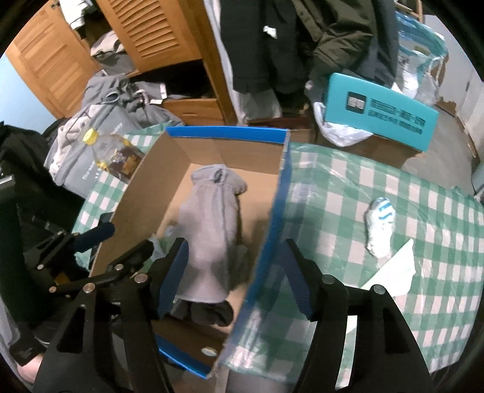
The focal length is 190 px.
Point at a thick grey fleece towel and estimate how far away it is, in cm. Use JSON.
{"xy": [207, 219], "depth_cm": 26.2}
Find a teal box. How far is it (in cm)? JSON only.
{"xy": [357, 102], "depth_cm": 34.4}
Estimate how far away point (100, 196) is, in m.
0.440
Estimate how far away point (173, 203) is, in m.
0.365
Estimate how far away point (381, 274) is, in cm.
21.4
